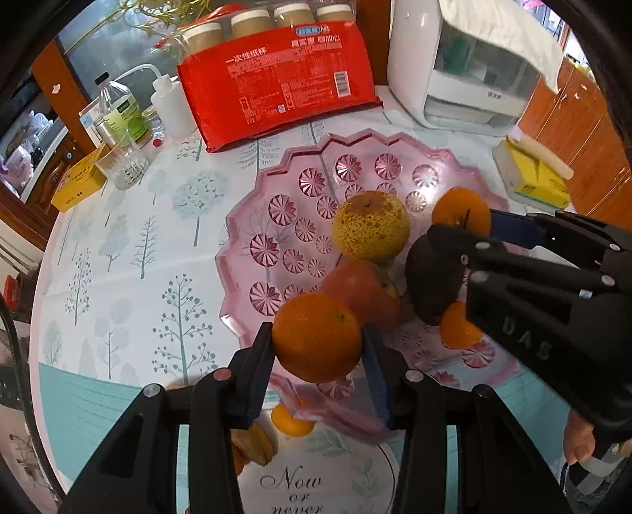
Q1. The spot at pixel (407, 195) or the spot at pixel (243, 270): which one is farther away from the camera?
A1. the spot at pixel (407, 195)

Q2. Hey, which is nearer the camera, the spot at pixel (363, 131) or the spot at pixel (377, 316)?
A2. the spot at pixel (377, 316)

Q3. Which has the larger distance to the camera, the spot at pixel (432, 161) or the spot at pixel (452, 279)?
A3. the spot at pixel (432, 161)

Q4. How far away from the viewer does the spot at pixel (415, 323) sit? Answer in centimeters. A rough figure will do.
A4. 21 cm

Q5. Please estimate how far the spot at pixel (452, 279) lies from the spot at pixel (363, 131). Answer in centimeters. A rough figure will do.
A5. 17 cm

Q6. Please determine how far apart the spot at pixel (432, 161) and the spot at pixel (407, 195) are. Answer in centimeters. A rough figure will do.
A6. 5 cm

